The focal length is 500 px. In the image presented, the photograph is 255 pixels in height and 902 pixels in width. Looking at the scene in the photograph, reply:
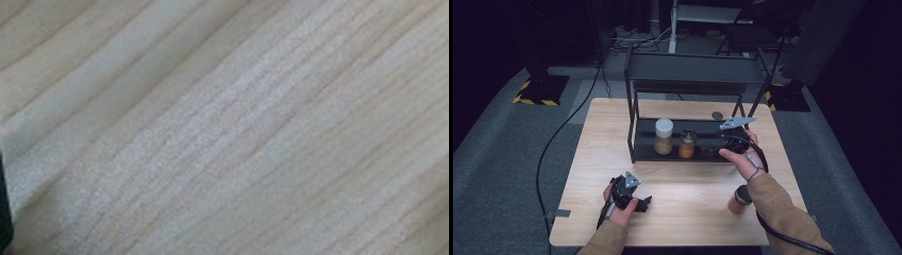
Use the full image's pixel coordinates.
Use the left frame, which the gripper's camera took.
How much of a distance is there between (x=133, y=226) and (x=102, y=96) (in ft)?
0.093

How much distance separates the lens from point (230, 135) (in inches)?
3.98

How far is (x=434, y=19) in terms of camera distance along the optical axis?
0.116 metres

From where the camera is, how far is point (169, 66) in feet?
0.352

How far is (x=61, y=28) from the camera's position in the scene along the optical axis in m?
0.110

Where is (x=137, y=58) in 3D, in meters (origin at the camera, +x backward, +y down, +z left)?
(-0.108, -0.015, 0.019)

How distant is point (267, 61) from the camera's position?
0.357 ft

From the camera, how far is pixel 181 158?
0.099 meters

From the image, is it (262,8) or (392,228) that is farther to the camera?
(262,8)

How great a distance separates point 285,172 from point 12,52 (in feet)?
0.208

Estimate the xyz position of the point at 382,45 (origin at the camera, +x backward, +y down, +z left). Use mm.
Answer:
(-112, -18, -35)

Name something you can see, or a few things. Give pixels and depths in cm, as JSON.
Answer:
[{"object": "tabletop", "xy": [276, 70], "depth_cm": 10.8}]

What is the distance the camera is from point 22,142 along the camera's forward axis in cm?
9.9

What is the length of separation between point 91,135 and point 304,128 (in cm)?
4.3

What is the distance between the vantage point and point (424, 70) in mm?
110

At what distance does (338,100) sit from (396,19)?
2.6 centimetres

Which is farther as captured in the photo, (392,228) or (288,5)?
(288,5)
